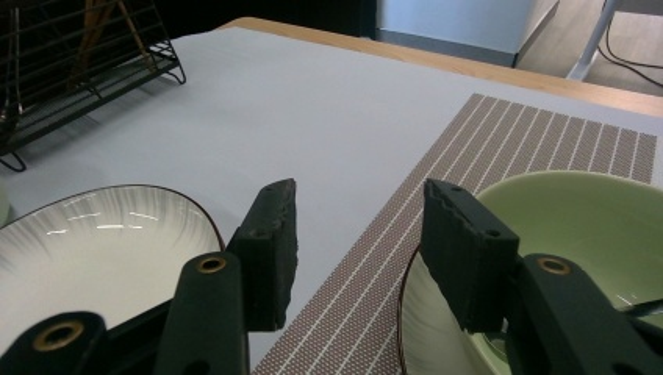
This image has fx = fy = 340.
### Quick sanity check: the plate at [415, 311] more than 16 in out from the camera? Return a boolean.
False

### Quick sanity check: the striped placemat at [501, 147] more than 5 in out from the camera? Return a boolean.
True

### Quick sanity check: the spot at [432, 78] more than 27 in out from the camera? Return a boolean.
False

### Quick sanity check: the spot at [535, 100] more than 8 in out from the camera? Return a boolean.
True

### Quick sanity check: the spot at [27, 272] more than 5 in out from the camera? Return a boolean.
True

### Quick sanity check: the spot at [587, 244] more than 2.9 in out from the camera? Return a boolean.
True

